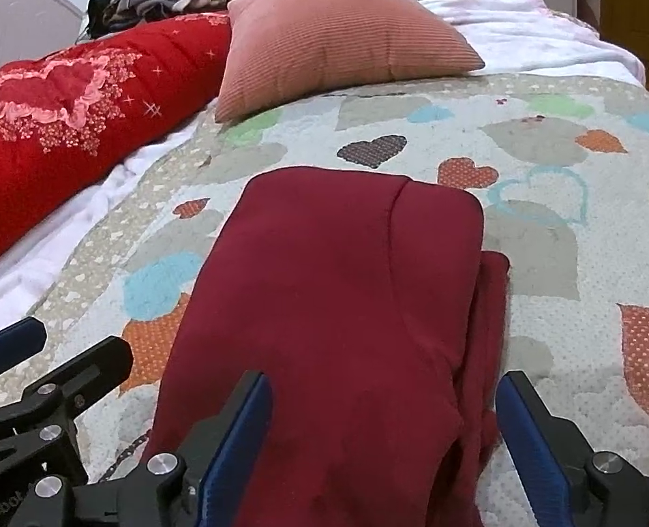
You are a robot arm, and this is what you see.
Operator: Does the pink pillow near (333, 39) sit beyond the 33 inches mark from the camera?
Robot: No.
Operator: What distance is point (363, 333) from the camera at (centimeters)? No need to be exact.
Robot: Estimated at 21 centimeters.
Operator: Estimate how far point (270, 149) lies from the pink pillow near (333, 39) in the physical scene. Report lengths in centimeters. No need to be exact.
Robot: Roughly 20 centimeters.
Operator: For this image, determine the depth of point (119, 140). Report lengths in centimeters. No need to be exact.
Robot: 61 centimeters from the camera.
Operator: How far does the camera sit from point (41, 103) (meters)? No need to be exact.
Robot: Estimated at 0.54 meters.
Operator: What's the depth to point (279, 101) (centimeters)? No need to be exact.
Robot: I'd say 61 centimeters.
